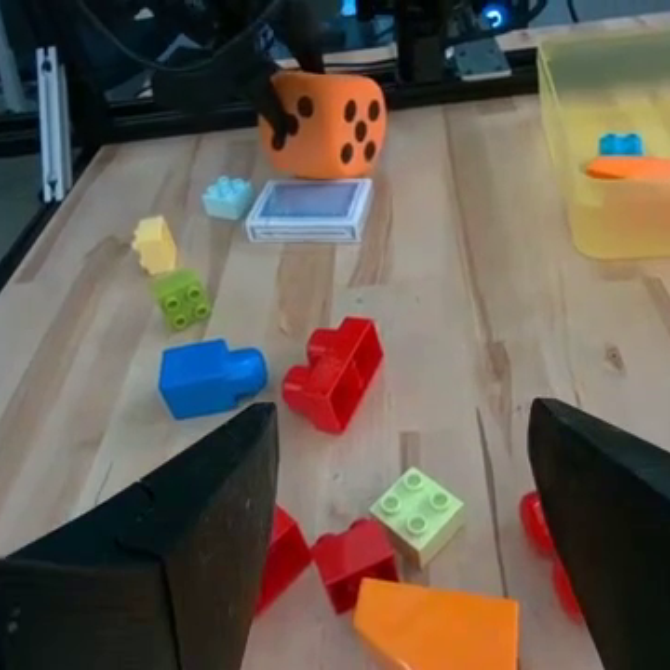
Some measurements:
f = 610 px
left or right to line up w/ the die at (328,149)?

left

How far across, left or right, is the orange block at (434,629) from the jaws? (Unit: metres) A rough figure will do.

right 0.02 m

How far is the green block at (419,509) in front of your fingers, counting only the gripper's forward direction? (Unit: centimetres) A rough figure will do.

14 cm

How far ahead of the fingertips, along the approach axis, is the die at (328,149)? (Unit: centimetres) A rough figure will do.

42 cm

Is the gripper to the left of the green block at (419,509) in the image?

yep

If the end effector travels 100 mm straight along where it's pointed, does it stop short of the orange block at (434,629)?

nope

